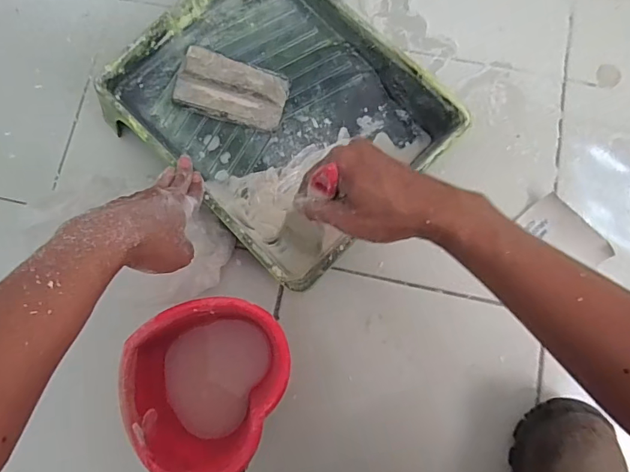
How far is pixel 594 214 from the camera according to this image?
582 millimetres

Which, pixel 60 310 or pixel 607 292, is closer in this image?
pixel 60 310

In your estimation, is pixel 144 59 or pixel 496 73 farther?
pixel 496 73

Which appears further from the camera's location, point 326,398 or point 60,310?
point 326,398

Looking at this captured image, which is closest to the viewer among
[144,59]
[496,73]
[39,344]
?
[39,344]

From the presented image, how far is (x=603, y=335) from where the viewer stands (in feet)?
0.987

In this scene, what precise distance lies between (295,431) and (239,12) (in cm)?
49.9

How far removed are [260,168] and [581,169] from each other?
1.293 feet

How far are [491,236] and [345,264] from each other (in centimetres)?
23.9

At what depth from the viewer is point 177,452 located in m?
0.395

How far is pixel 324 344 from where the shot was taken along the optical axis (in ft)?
1.733

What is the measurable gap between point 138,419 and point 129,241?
7.42 inches

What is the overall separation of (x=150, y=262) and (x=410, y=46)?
457 mm

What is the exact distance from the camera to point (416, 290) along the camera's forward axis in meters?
0.549

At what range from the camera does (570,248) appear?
0.567 meters

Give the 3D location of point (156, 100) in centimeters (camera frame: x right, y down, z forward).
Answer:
(-18.9, -16.2, 51.8)

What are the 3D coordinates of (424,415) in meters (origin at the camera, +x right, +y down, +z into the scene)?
(0.120, 0.201, 0.533)

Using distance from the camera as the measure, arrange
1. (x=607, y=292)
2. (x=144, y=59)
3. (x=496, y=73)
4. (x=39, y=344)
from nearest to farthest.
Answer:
(x=39, y=344)
(x=607, y=292)
(x=144, y=59)
(x=496, y=73)

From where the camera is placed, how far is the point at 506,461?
1.741 ft

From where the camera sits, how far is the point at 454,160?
1.893 ft

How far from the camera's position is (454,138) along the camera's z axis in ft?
1.682

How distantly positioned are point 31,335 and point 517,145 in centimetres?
56.6

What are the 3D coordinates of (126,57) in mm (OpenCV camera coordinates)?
(-218, -206, 494)
